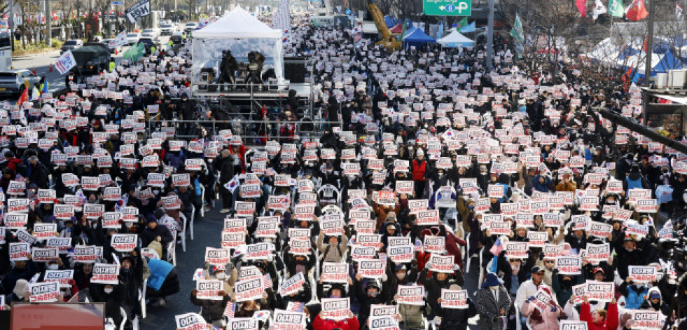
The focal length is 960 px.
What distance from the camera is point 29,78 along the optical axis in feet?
140

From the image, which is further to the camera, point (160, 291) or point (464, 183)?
point (464, 183)

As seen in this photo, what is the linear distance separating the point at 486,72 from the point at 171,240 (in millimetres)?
32944

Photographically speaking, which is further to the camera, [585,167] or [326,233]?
[585,167]

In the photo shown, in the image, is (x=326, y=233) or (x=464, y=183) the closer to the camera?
(x=326, y=233)

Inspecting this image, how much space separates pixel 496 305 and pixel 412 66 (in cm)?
3218

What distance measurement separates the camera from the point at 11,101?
41094 millimetres

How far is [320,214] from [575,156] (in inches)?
276

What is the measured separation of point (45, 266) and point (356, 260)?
15.0ft

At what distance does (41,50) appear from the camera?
7381cm

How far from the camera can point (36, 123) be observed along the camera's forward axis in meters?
24.4

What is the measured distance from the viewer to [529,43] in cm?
5450

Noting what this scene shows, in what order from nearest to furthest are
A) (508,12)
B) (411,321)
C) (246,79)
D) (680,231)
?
(411,321) → (680,231) → (246,79) → (508,12)

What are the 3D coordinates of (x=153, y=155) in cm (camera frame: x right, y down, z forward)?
(-400, -21, 2016)

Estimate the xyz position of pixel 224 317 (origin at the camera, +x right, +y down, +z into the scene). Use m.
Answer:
(-1.54, 1.98, 12.45)

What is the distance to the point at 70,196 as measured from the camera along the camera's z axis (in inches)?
651

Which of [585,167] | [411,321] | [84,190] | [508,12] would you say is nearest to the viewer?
[411,321]

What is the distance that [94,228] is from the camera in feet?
52.6

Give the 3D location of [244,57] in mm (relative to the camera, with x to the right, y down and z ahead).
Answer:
(-3275, -3554, 31859)

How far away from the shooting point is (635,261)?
1428cm

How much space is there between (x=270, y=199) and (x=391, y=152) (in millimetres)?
5957

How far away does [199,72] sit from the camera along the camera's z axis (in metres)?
31.2

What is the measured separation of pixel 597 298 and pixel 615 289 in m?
1.33
